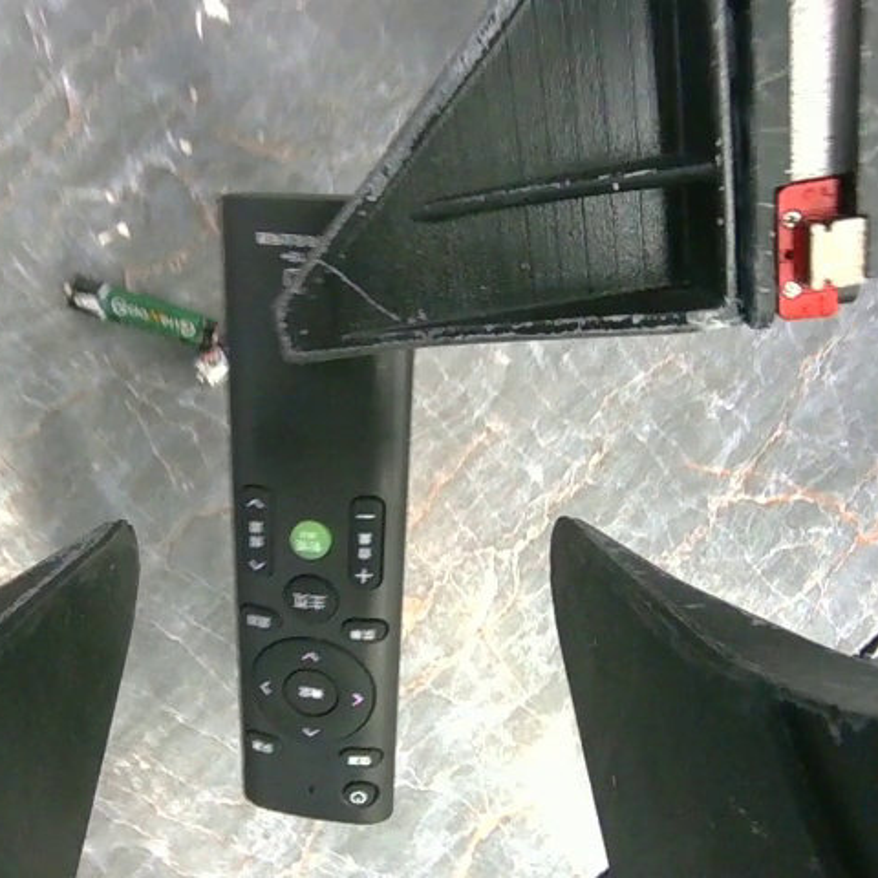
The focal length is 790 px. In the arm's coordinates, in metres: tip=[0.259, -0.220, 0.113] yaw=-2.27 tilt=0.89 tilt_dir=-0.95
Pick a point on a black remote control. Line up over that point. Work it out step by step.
Black remote control: at (321, 412)
Where the gripper would land: (316, 526)
Error right in the picture ≈ -0.001 m
Error up in the picture ≈ 0.024 m
Picture right, in the arm's axes = (cos(yaw), sin(yaw)) = (cos(-2.27), sin(-2.27)) = (-0.644, -0.765)
Picture up, in the arm's axes = (-sin(yaw), cos(yaw)) = (0.765, -0.644)
Move = error right · picture right + error up · picture up = -0.001 · (-0.644, -0.765) + 0.024 · (0.765, -0.644) = (0.019, -0.015) m
New position = tip + move = (0.259, -0.220) + (0.019, -0.015) = (0.278, -0.235) m
Length of the move = √(0.019² + (-0.015)²) = 0.024 m
Already lined up (within 0.02 m)? 0.024 ≥ 0.02, so no
